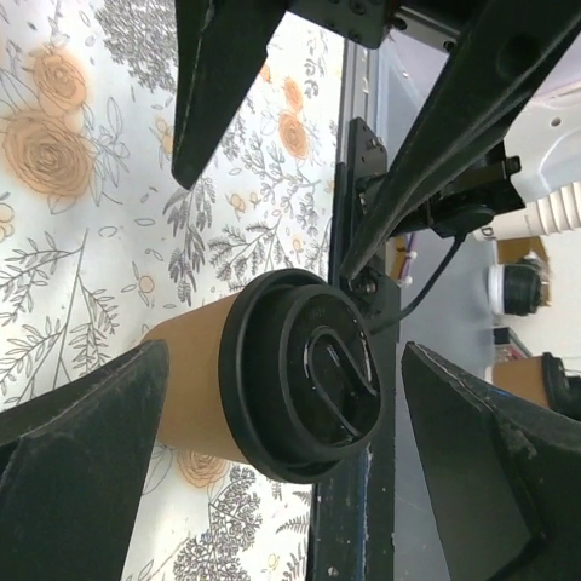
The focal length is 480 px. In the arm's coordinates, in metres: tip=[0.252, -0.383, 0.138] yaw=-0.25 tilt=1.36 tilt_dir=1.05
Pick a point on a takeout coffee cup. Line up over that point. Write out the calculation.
Takeout coffee cup: at (272, 384)
Going straight down, the gripper lands at: (220, 363)
Error right in the image: about 0.014 m
Error up in the image: about -0.006 m
Image right, in the arm's axes = (cos(yaw), sin(yaw)) = (cos(-0.25), sin(-0.25)) = (0.969, -0.247)
Image up, in the arm's axes = (-sin(yaw), cos(yaw)) = (0.247, 0.969)
Move = error right * image right + error up * image up = 0.014 * (0.969, -0.247) + (-0.006) * (0.247, 0.969) = (0.012, -0.009) m
Goal = tip + move = (0.252, -0.383) + (0.012, -0.009) = (0.264, -0.392) m
Distance to move = sqrt(0.012^2 + (-0.009)^2) = 0.015 m
Lined up to begin with (within 0.02 m)? 0.015 < 0.02, so yes
